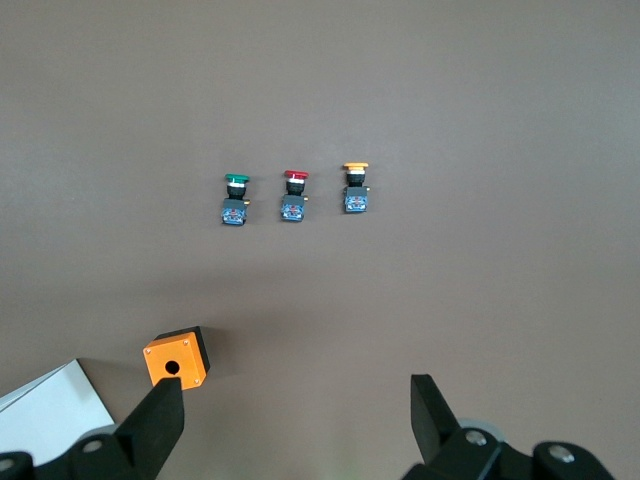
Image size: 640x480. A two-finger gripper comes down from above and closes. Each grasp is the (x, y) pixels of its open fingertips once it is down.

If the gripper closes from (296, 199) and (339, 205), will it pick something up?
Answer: No

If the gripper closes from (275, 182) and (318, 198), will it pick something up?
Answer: Yes

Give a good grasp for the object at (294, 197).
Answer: [[277, 193], [312, 198]]

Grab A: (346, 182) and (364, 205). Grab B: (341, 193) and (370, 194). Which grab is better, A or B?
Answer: B

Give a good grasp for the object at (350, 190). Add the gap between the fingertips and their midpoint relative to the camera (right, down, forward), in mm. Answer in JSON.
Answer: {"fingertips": [[338, 199], [371, 199]], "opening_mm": 54, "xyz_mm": [53, -69, 631]}

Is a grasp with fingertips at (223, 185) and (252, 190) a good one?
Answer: Yes

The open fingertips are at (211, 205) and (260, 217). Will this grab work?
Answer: Yes

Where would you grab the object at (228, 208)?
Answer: [[220, 197], [254, 201]]

